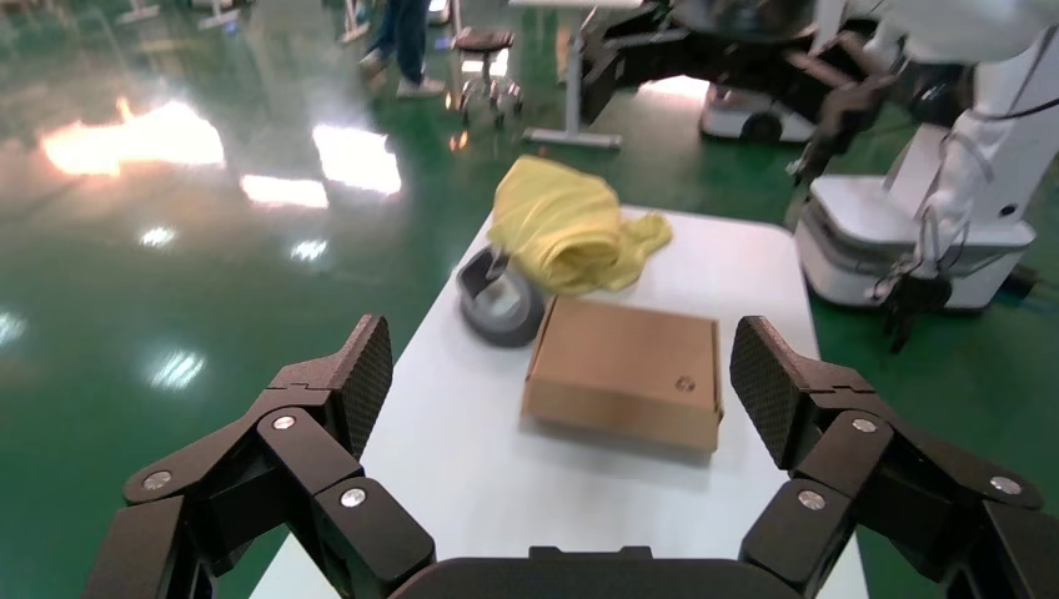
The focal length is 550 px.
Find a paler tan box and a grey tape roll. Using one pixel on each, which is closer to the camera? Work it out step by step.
Paler tan box: pixel (625, 367), depth ≈ 69.0 cm
Grey tape roll: pixel (501, 301), depth ≈ 80.9 cm
Compare the depths: 69.0 < 80.9
Answer: paler tan box
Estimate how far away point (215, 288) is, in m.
2.195
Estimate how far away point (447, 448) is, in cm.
62.1
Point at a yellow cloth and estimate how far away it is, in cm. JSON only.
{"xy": [576, 231], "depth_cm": 92.0}
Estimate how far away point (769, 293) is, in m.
0.942
